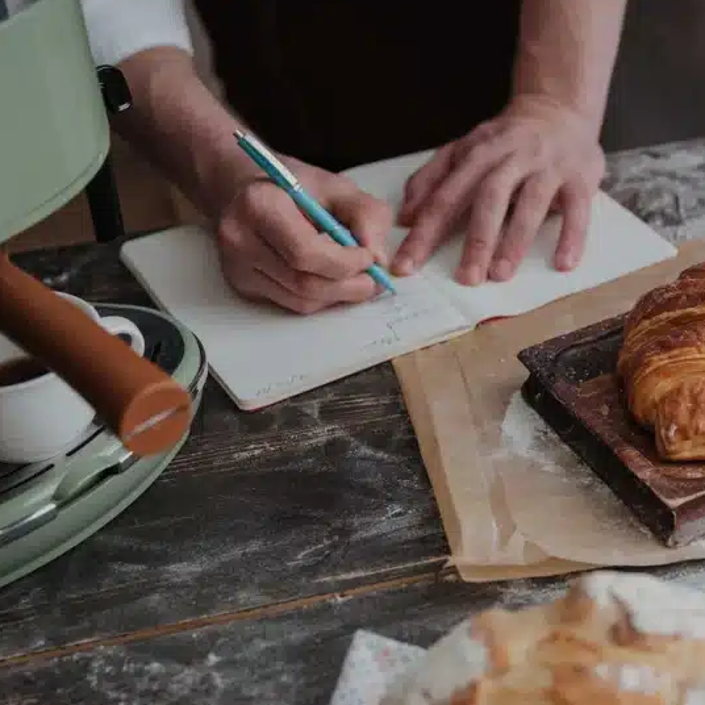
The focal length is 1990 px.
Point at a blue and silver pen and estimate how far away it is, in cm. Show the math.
Location: (305, 200)
Edge pixels: (237, 133), (393, 292)
Size in the image = √((393 - 237)² + (292 - 133)²) = 223 px
Actual size ≈ 12.5 cm
Depth = focal length × actual size / size in the image = 1990 × 12.5 / 223 = 111.5 cm
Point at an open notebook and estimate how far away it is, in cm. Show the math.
Location: (371, 326)
Edge pixels: (171, 315), (675, 253)
Size in the image = √((675 - 171)² + (315 - 253)²) = 508 px
Actual size ≈ 28.3 cm
Depth = focal length × actual size / size in the image = 1990 × 28.3 / 508 = 110.9 cm
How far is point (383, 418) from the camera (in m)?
1.02
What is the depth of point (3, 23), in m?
0.77
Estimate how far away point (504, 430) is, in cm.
100.9
